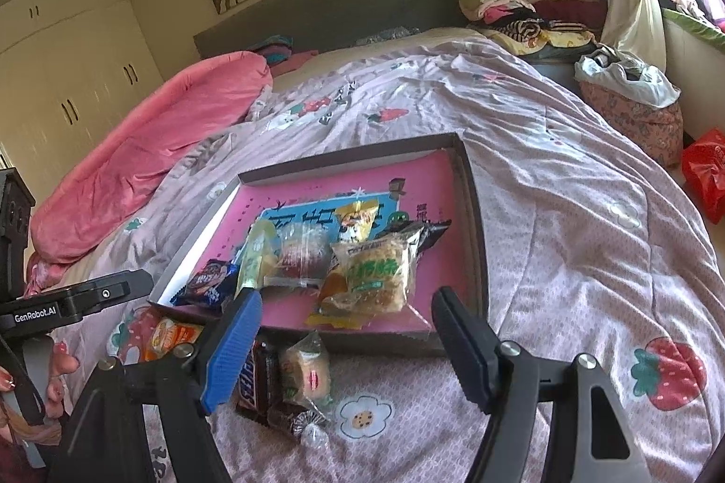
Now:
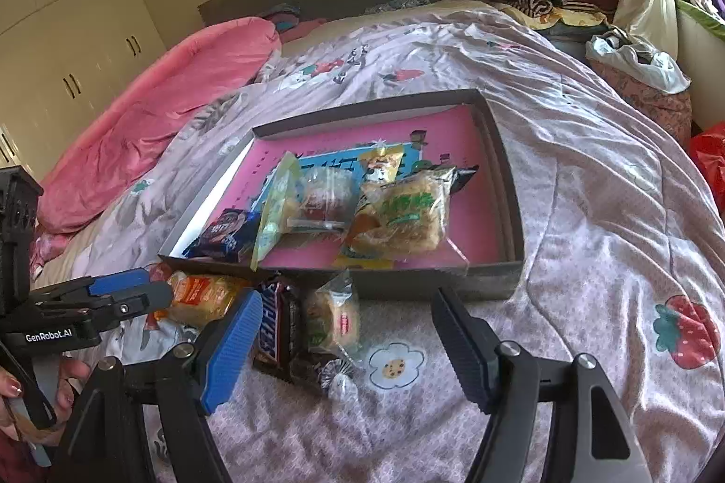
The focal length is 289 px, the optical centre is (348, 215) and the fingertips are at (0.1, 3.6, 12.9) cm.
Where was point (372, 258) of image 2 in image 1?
[342, 317]
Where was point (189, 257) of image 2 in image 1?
[176, 305]
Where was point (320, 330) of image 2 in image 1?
[293, 384]
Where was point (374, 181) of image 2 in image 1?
[346, 240]
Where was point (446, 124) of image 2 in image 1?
[424, 171]
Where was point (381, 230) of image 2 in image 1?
[347, 295]
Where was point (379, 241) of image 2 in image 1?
[345, 306]
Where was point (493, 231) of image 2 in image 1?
[464, 285]
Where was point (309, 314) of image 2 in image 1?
[284, 369]
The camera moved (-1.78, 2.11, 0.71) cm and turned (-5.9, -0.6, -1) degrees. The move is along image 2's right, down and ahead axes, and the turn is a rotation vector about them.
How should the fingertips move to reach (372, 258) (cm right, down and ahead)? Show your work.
Match in image 1: (342, 317)
Lens distortion: small
With the camera's turn undone = (342, 317) rotated by (5.9, 0.6, 1) degrees = (344, 284)
Shift in x = 344 - 372 = -28 px
Pixels from centre = 344 - 348 = -4 px
Depth = (focal length * move right - pixels from centre * move ahead) / shift = (289 * (-1.78) - (-4) * 0.71) / (-28) = (-514.42 - (-2.84)) / (-28) = -511.58 / (-28) = 18.3 cm
Right of the camera = (x - centre x) * depth / focal length = (372 - 348) * 18.3 / 289 = 1.5 cm
Down from the camera = (y - centre y) * depth / focal length = (258 - 215) * 18.3 / 289 = 2.7 cm
Offset = (right, down, depth) - fingertips = (1.5, 2.7, 18.3) - (0.1, 3.6, 12.9) = (1.4, -0.9, 5.4) cm
Between the fingers? no
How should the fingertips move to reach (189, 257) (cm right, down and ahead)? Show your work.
Match in image 1: (176, 305)
Lens distortion: too large to triangulate
Estimated depth: about 23.7 cm
Right of the camera: about -14.8 cm
Down from the camera: about 3.9 cm
Offset = (right, down, depth) - fingertips = (-14.8, 3.9, 23.7) - (0.1, 3.6, 12.9) = (-14.9, 0.3, 10.8) cm
Between the fingers? no
